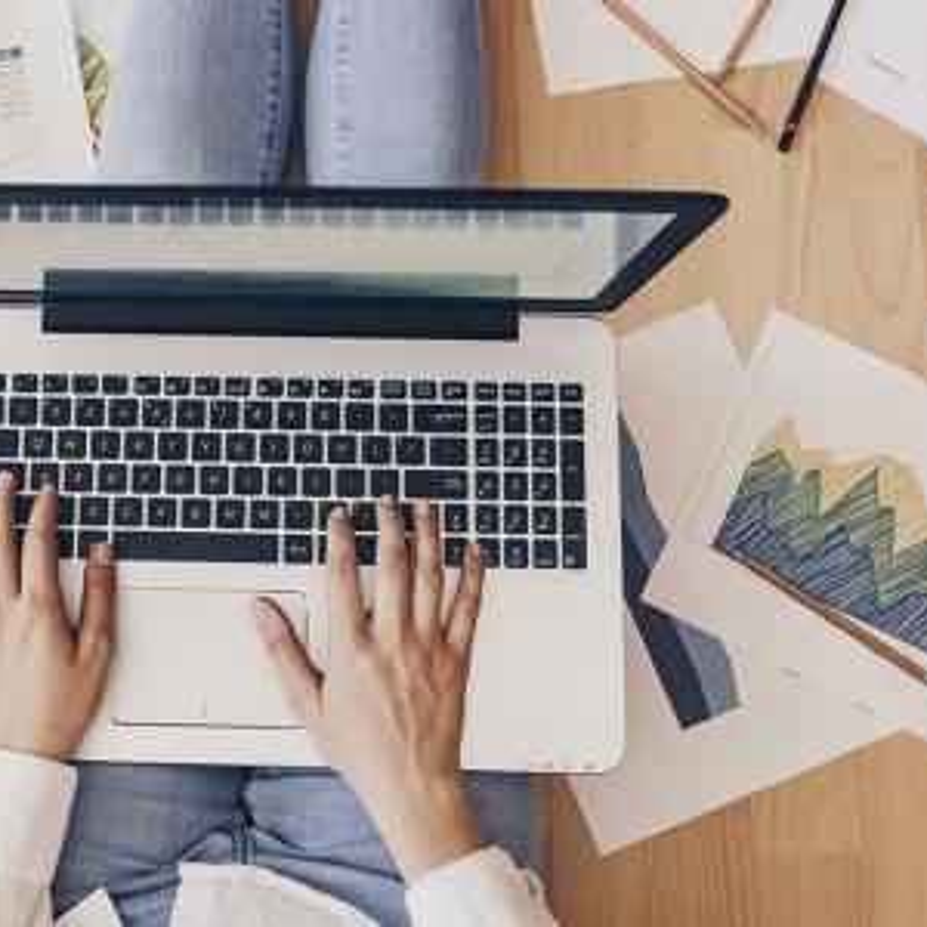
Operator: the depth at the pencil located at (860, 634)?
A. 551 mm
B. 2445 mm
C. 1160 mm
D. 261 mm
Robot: C. 1160 mm
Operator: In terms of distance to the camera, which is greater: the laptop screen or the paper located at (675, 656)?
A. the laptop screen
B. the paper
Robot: B. the paper
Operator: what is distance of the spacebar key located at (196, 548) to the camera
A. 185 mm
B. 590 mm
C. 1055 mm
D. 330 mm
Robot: C. 1055 mm
